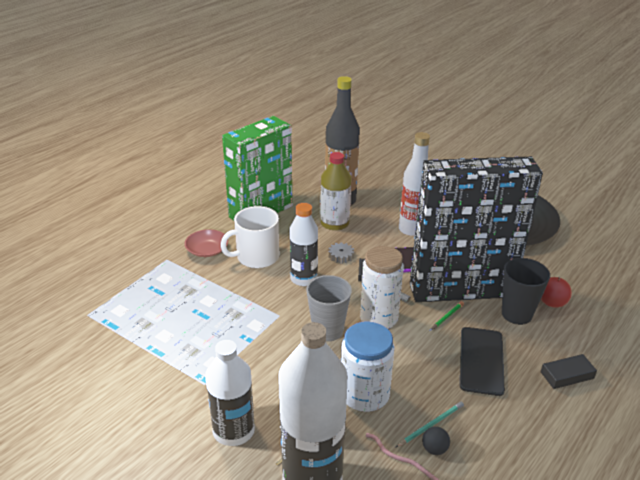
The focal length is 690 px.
### At what distance from the camera does the box at (258, 166) appear? (in cm) Roughly is fine.
148

### Any idea how far the mug at (255, 242) is from the jar at (368, 365)? (in cm) Roughly is fine.
43

### How far into the scene is the mug at (255, 242), counting from the camera? (in cm) Roughly is fine.
139

### i need the depth for the jar at (368, 365)
(in cm) Roughly is fine.
106

### Does pixel (385, 213) sit beyond the 300 cm mark from the camera? Yes or no?
No.

### What's the camera-distance offset of pixel (590, 11) beyond pixel (306, 239)? (in cm) Roughly is fine.
145

### Tell me how far into the scene pixel (113, 216) sits, measured from the camera. (in cm) Roughly is fine.
158

### What's the camera depth reading for pixel (482, 355)? (in cm) Roughly is fine.
123

